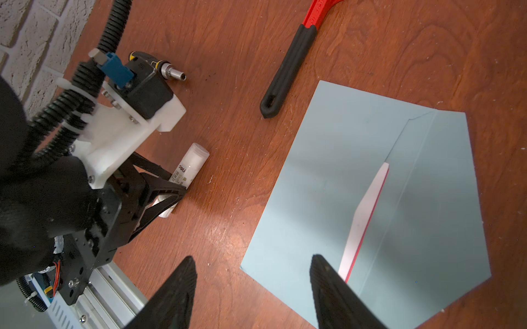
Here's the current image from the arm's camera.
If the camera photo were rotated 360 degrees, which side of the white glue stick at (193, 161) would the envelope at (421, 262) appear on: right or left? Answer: right
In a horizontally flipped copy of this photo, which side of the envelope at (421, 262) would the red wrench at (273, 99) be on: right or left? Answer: right
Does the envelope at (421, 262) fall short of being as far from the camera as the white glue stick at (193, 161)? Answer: yes
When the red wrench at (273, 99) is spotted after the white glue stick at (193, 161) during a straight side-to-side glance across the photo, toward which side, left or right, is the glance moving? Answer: right
